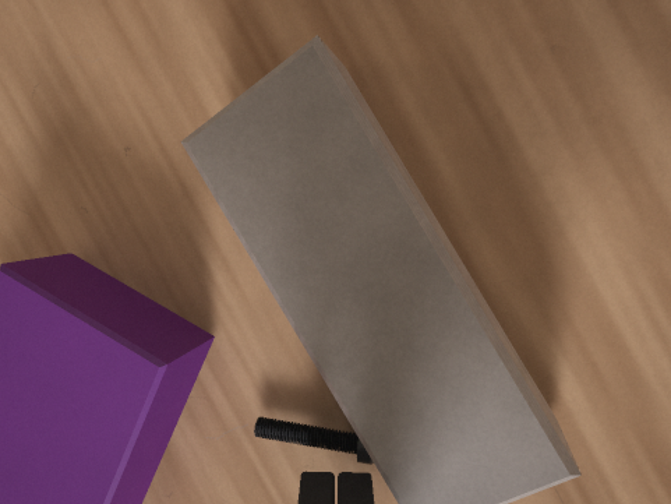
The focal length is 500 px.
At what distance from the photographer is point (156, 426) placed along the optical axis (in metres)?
0.113

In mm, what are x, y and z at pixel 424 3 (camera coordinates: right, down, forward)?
(18, -49, 103)

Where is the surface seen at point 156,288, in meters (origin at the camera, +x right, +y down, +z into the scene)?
(-0.045, 0.009, 0.124)

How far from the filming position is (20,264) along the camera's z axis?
0.111 m

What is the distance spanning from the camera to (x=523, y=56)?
0.100 m

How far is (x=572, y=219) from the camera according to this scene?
101 millimetres

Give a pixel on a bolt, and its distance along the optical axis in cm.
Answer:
(311, 437), 11.3 cm

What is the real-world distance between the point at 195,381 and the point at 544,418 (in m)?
0.082

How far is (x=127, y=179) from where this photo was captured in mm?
123

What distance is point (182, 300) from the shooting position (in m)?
0.123

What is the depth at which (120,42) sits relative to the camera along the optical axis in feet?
0.391

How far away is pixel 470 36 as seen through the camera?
0.102m

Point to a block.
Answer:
(378,295)
